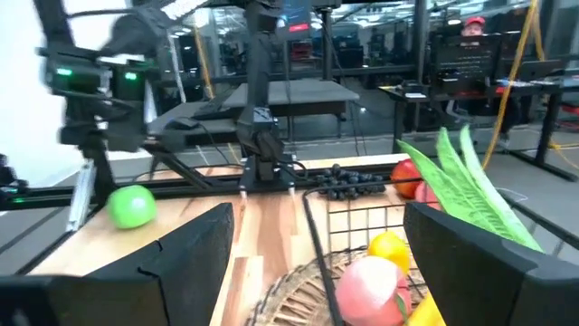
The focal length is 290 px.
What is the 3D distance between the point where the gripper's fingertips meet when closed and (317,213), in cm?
45.7

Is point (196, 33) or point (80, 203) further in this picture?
point (196, 33)

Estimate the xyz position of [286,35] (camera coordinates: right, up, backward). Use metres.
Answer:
(-0.031, 0.429, -0.981)

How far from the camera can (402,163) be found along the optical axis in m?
0.591

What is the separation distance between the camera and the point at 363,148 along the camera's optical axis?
3.385 metres

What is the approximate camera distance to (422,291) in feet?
1.169

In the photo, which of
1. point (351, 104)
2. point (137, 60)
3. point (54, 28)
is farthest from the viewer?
point (351, 104)

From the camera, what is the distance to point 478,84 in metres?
2.077

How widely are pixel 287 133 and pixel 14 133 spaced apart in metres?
2.656

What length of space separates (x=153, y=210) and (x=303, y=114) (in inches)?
23.65

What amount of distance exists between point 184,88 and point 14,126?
5.573 ft

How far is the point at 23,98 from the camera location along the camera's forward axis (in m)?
2.512

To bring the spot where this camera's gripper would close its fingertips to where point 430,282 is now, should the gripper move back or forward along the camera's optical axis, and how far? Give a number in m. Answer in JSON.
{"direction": "back", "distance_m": 0.019}

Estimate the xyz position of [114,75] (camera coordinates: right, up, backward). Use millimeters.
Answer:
(-273, 132, -435)

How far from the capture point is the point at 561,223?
1.858 m

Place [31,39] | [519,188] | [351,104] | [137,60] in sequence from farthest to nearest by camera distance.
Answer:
[31,39]
[519,188]
[351,104]
[137,60]

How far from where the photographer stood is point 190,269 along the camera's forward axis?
0.070m

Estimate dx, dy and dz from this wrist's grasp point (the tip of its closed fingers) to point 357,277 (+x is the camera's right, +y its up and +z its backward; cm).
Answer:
(5.2, -9.6, -18.2)

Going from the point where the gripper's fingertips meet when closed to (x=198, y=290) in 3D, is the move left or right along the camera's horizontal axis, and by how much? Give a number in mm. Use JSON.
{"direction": "left", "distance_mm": 36}

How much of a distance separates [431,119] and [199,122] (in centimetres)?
309.5

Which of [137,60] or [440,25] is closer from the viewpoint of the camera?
[137,60]

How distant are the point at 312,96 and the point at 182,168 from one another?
0.574 meters

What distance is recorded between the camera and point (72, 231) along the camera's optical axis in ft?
1.799

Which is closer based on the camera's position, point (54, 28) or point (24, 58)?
point (54, 28)

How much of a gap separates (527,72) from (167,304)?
295.5cm

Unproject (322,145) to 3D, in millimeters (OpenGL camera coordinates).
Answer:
(332, 220, -3599)

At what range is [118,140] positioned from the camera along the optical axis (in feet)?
1.504
